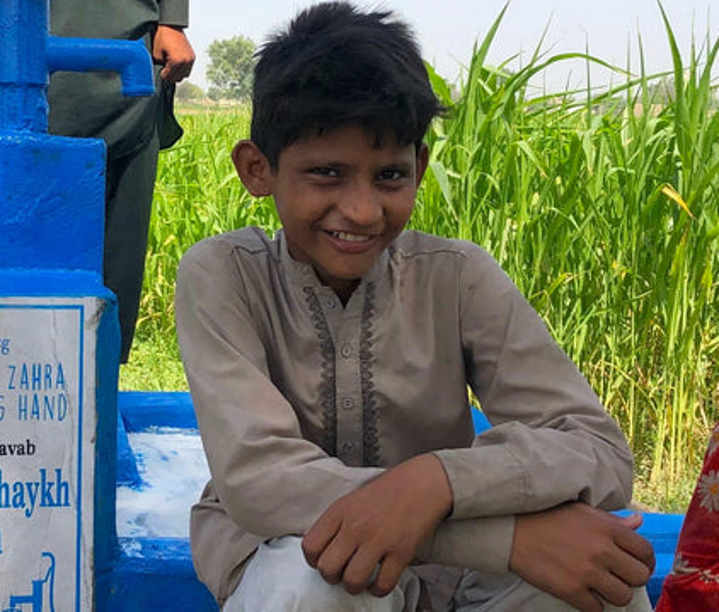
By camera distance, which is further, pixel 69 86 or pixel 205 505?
pixel 69 86

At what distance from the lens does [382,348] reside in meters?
1.90

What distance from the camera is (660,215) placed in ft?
12.8

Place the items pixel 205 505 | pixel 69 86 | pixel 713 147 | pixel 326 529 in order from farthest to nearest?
pixel 713 147 > pixel 69 86 > pixel 205 505 > pixel 326 529

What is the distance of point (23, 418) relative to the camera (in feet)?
6.97

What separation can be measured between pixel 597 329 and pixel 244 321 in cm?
243

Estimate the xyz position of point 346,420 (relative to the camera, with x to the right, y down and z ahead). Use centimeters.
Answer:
(-2, 17, 190)

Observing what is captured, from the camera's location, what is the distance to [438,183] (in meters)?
4.04

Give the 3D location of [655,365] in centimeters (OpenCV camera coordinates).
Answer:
(90, 18, 405)

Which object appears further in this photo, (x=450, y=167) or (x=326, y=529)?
(x=450, y=167)

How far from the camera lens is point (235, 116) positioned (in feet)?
34.0

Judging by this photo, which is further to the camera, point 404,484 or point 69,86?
point 69,86

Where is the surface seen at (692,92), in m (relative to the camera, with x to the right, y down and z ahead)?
(1.00, -0.65, 3.91)

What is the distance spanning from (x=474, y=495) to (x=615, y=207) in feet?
8.13

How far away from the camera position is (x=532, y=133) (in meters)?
4.31

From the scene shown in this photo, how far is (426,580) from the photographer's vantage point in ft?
6.28

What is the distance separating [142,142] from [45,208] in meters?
1.00

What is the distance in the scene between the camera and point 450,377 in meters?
1.94

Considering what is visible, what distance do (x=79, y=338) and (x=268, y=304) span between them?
17.0 inches

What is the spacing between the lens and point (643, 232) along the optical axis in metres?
3.93

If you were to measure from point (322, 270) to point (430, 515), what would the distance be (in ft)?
1.41

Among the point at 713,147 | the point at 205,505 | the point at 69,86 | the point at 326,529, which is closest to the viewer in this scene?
the point at 326,529

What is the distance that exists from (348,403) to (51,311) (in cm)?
57
